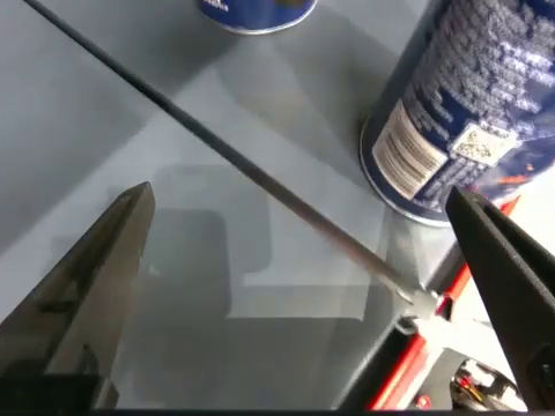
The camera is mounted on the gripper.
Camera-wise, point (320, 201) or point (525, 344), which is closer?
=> point (525, 344)
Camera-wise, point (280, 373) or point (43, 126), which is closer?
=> point (280, 373)
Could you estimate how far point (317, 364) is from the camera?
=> 13.3 cm
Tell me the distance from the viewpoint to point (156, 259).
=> 14.7 cm
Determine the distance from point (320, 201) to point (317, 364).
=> 6.3 cm
